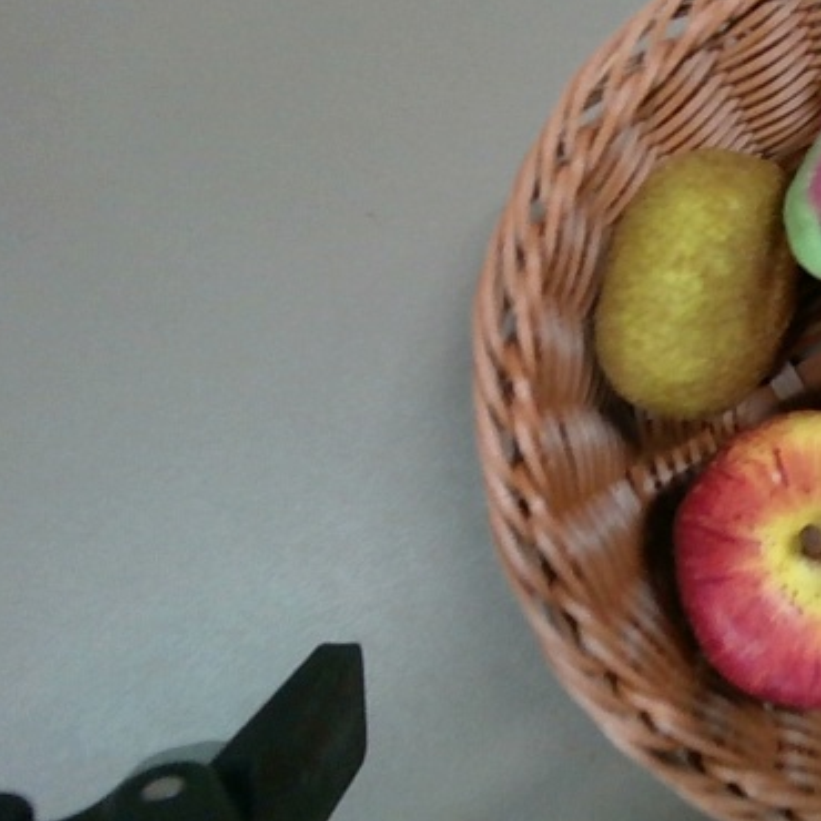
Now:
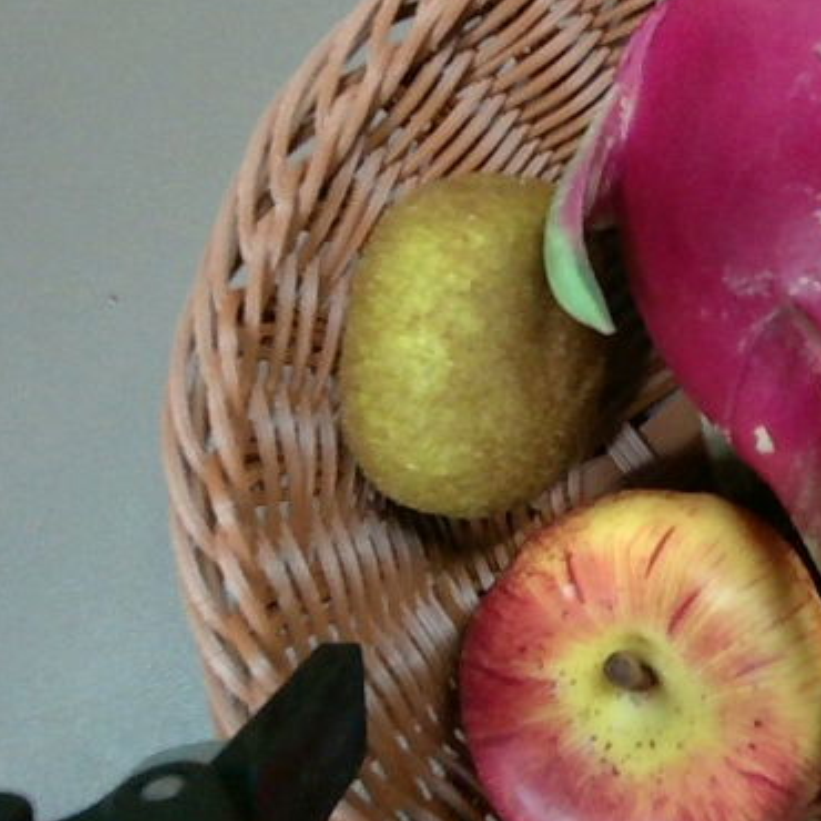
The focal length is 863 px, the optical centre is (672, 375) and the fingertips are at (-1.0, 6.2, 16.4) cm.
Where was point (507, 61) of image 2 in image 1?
[742, 59]
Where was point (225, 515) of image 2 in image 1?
[523, 392]
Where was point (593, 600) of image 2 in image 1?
[795, 485]
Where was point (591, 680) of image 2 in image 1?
[785, 544]
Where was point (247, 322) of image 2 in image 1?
[545, 249]
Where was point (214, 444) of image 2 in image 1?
[517, 338]
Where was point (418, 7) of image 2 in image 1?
[690, 10]
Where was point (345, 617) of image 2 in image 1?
[582, 483]
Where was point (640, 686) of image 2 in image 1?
[816, 555]
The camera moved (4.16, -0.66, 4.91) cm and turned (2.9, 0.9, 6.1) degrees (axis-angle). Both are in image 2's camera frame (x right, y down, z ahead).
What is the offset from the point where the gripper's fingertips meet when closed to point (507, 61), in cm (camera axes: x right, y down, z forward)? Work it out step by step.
Match in image 1: (742, 59)
Lens distortion: small
Corrected for the turn = (742, 59) rotated by (-2.9, -0.9, -6.1) degrees = (696, 103)
Parallax in x = 696 - 507 = 189 px
Pixels from centre = 696 - 672 = 24 px
Depth = (focal length * move right - pixels from centre * move ahead) / parallax = (863 * 4.16 - 24 * 4.91) / 189 = (3590.08 - 117.84) / 189 = 3472.24 / 189 = 18.4 cm
Right of the camera = (x - centre x) * depth / focal length = (507 - 672) * 18.4 / 863 = -3.5 cm
Down from the camera = (y - centre y) * depth / focal length = (61 - 375) * 18.4 / 863 = -6.7 cm
Offset = (right, down, depth) - fingertips = (-3.5, -6.7, 18.4) - (-1.0, 6.2, 16.4) = (-2.5, -12.9, 2.0) cm
Between the fingers? no
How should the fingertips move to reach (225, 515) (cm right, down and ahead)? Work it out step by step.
Match in image 1: (523, 392)
Lens distortion: small
Corrected for the turn = (523, 392) rotated by (-2.9, -0.9, -6.1) degrees = (514, 452)
Parallax in x = 514 - 225 = 289 px
Pixels from centre = 514 - 672 = -158 px
Depth = (focal length * move right - pixels from centre * move ahead) / parallax = (863 * 4.16 - (-158) * 4.91) / 289 = (3590.08 - (-775.78)) / 289 = 4365.86 / 289 = 15.1 cm
Right of the camera = (x - centre x) * depth / focal length = (225 - 672) * 15.1 / 863 = -7.8 cm
Down from the camera = (y - centre y) * depth / focal length = (515 - 375) * 15.1 / 863 = 2.4 cm
Offset = (right, down, depth) - fingertips = (-7.8, 2.4, 15.1) - (-1.0, 6.2, 16.4) = (-6.8, -3.8, -1.3) cm
Between the fingers? no
